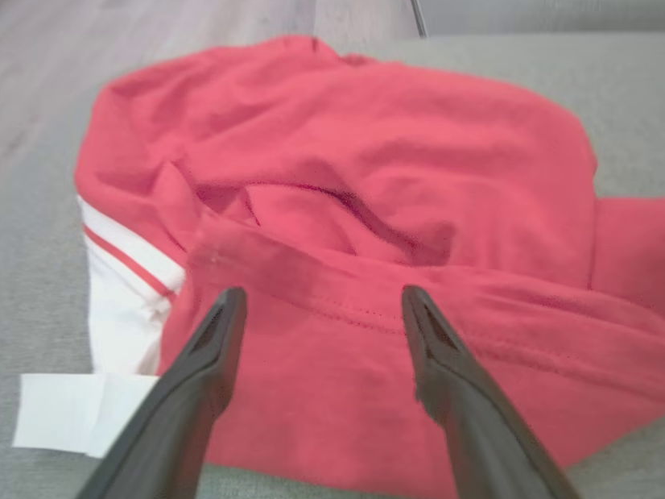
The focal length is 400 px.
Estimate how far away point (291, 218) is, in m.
0.158
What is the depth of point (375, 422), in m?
0.117
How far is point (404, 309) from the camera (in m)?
0.104
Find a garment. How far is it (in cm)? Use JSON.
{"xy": [311, 176], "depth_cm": 16.0}
